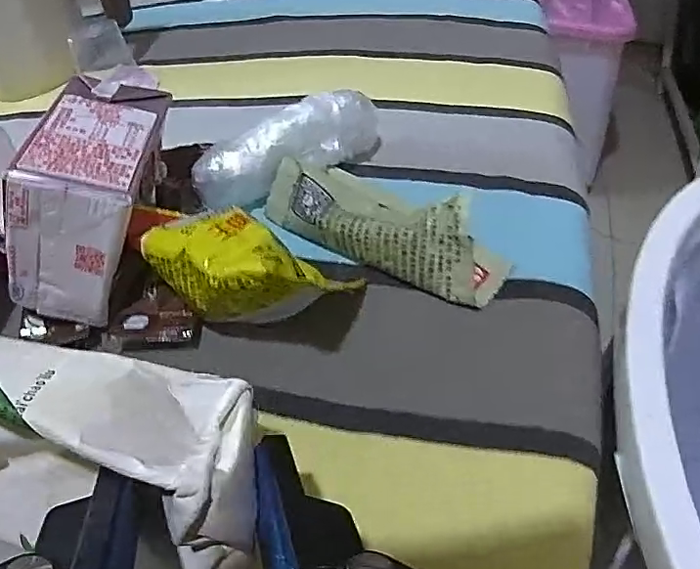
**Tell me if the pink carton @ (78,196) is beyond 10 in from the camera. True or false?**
false

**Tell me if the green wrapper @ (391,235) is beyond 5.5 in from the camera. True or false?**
true

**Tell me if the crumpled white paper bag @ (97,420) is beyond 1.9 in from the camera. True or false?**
true

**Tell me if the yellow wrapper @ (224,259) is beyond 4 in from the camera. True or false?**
true

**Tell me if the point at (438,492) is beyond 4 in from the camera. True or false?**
true

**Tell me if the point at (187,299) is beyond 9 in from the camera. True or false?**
false

